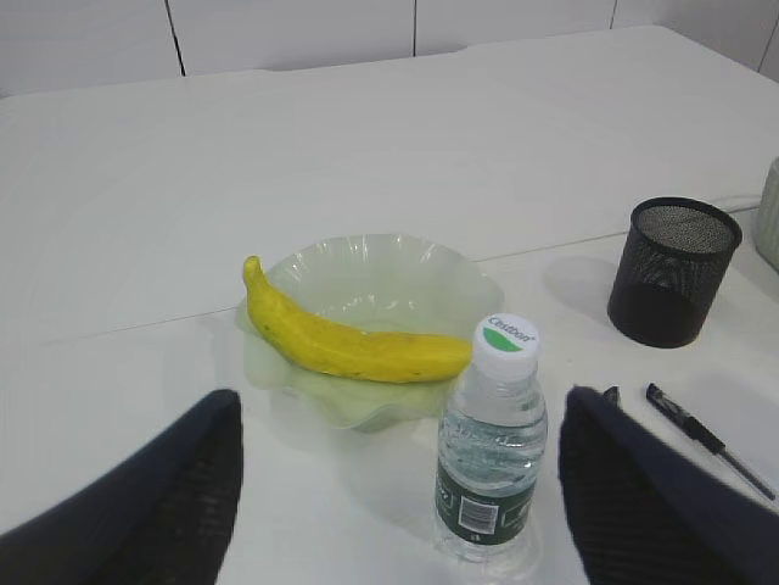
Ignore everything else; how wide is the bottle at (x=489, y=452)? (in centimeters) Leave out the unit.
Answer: 5.7
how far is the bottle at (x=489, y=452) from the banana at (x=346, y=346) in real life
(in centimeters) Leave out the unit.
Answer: 19.2
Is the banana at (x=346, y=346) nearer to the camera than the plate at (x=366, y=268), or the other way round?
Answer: banana
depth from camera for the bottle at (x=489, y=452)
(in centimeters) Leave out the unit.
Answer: 31.2
